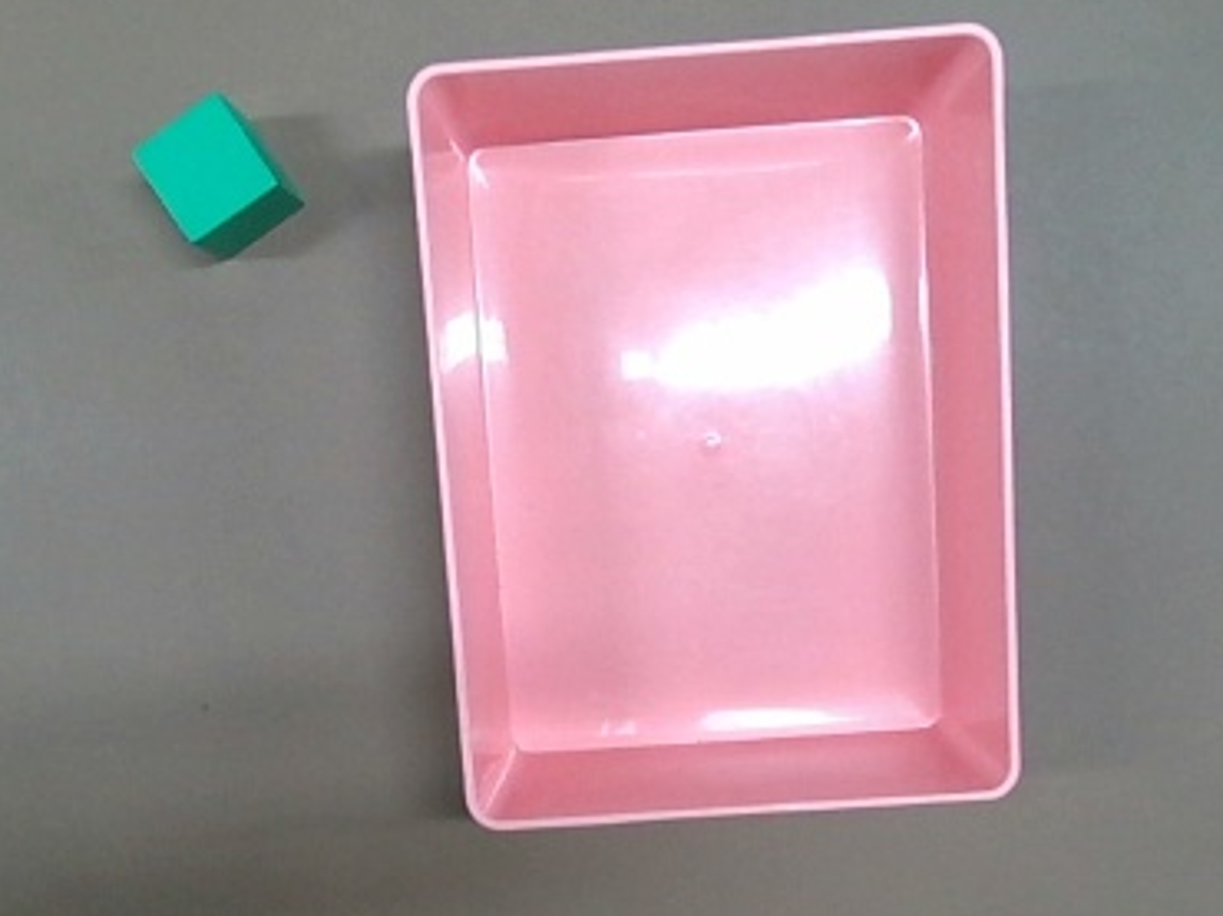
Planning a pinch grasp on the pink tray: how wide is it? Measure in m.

My estimate is 0.247m.

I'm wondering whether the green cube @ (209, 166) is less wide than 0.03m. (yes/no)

no

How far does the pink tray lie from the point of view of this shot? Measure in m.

About 0.613m from the camera.

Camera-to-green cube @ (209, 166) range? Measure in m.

Looks like 0.567m.

